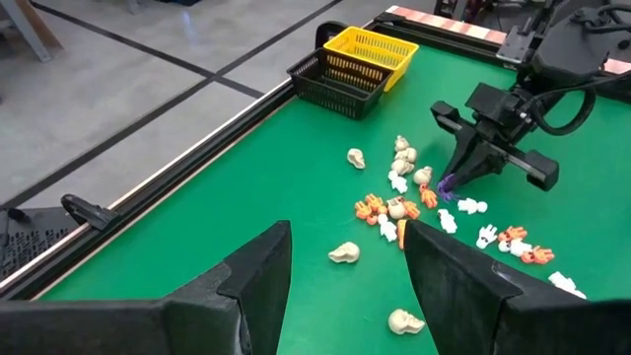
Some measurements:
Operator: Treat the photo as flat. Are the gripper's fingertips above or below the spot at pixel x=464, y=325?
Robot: above
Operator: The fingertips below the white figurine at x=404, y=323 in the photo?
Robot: no
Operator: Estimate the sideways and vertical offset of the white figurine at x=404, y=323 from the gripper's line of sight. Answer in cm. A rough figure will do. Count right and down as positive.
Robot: +7, +18
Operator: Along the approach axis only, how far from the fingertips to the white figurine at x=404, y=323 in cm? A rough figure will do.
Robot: 15
